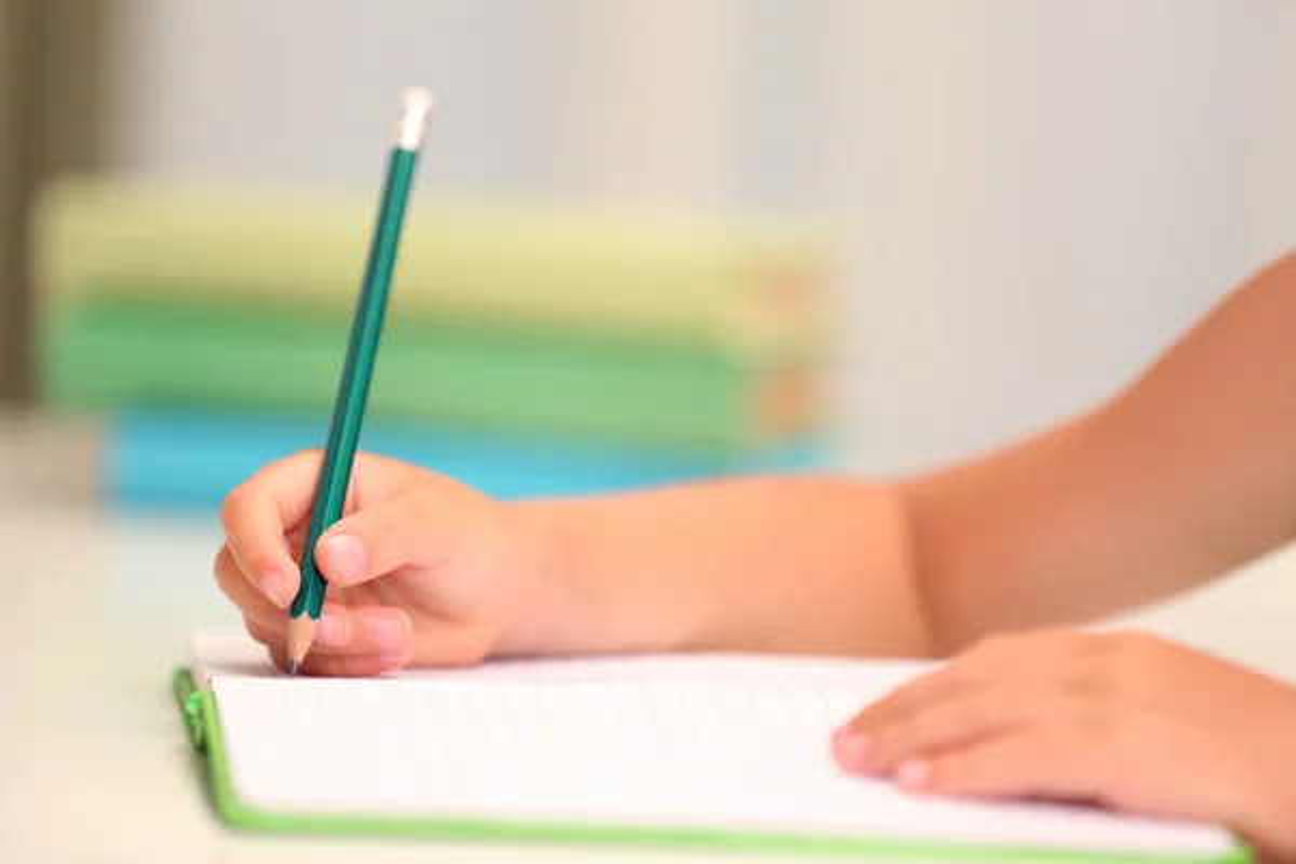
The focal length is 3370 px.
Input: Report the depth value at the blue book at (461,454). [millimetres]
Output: about 1371 millimetres
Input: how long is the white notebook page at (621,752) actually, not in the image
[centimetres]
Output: about 23.4 centimetres
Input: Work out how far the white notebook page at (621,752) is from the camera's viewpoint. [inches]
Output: about 30.8 inches
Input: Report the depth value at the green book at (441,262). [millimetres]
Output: about 1373 millimetres
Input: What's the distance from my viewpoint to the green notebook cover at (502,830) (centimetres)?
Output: about 74.3 centimetres
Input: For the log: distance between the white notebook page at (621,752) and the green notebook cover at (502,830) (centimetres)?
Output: about 4.9 centimetres
